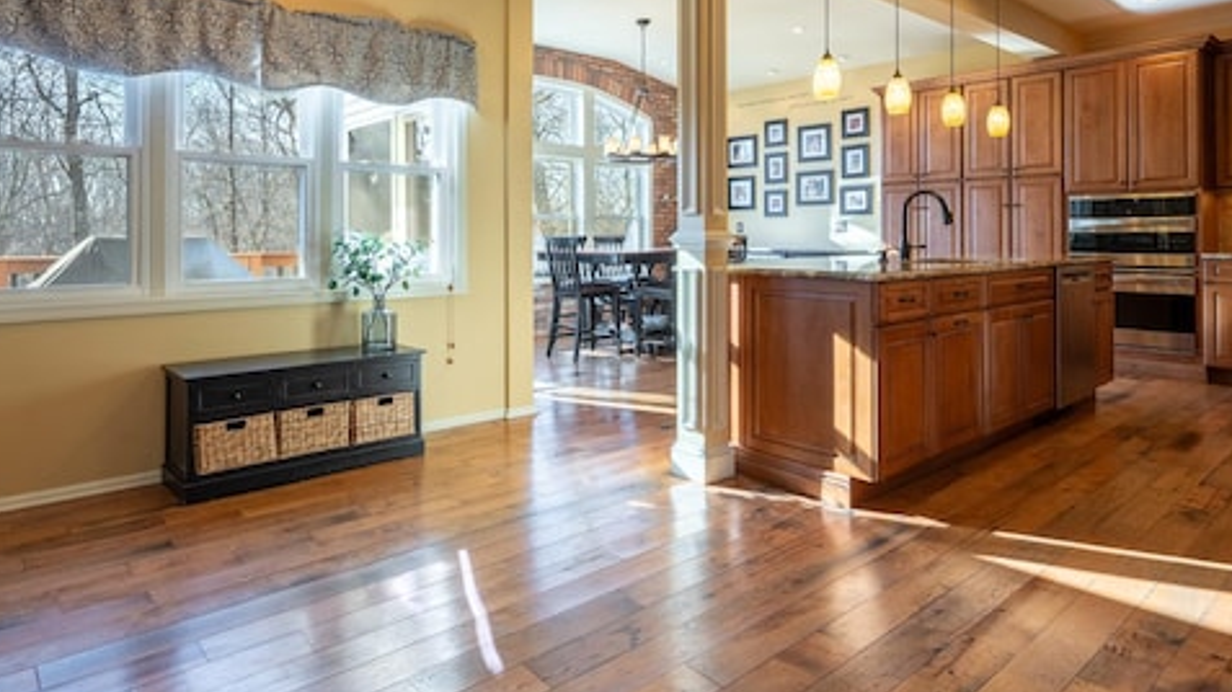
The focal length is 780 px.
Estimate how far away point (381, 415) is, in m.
3.686
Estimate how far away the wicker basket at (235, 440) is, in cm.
321.7
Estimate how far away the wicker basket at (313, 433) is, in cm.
344.9
